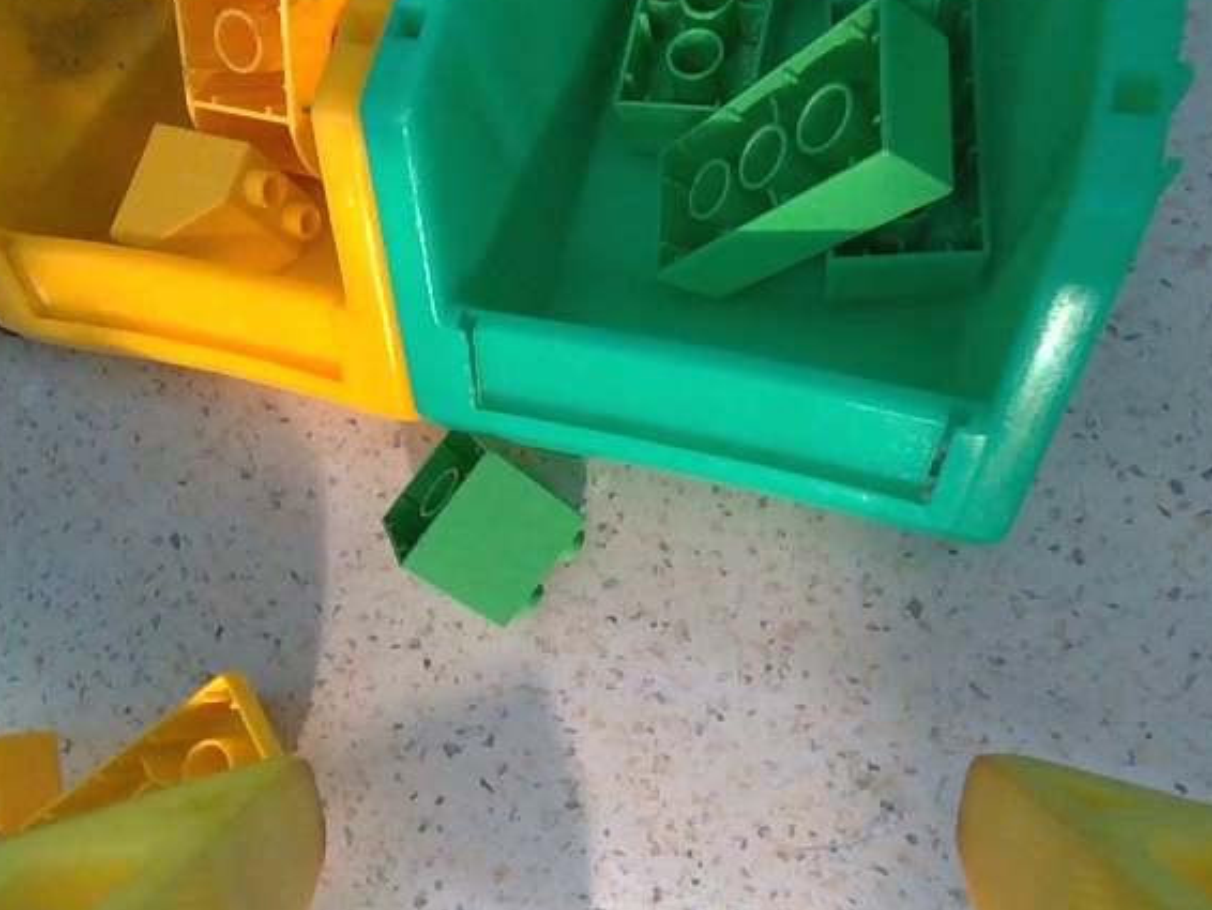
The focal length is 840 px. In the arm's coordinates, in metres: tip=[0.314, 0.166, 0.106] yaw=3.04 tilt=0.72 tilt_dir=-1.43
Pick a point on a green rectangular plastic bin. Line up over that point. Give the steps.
Green rectangular plastic bin: pixel (688, 386)
Going straight down, the gripper lands at: (728, 747)
Gap right in the image ≈ 0.000 m
Gap up in the image ≈ 0.067 m
Image right, in the arm's axes = (cos(yaw), sin(yaw)) = (cos(3.04), sin(3.04)) = (-0.995, 0.101)
Image up, in the arm's axes = (-sin(yaw), cos(yaw)) = (-0.101, -0.995)
Move = gap right * image right + gap up * image up = 0.000 * (-0.995, 0.101) + 0.067 * (-0.101, -0.995) = (-0.007, -0.067) m
New position = tip + move = (0.314, 0.166) + (-0.007, -0.067) = (0.307, 0.099) m
Distance to move = sqrt((-0.007)^2 + (-0.067)^2) = 0.067 m
Lined up already (within 0.02 m)? 0.067 >= 0.02, so no
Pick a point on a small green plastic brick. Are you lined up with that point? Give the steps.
Small green plastic brick: pixel (482, 529)
Going straight down, the gripper lands at: (728, 747)
Gap right in the image ≈ -0.047 m
Gap up in the image ≈ 0.046 m
Image right, in the arm's axes = (cos(yaw), sin(yaw)) = (cos(3.04), sin(3.04)) = (-0.995, 0.101)
Image up, in the arm's axes = (-sin(yaw), cos(yaw)) = (-0.101, -0.995)
Move = gap right * image right + gap up * image up = -0.047 * (-0.995, 0.101) + 0.046 * (-0.101, -0.995) = (0.042, -0.051) m
New position = tip + move = (0.314, 0.166) + (0.042, -0.051) = (0.356, 0.115) m
Distance to move = sqrt(0.042^2 + (-0.051)^2) = 0.066 m
Lined up (within 0.02 m)? 0.066 >= 0.02, so no
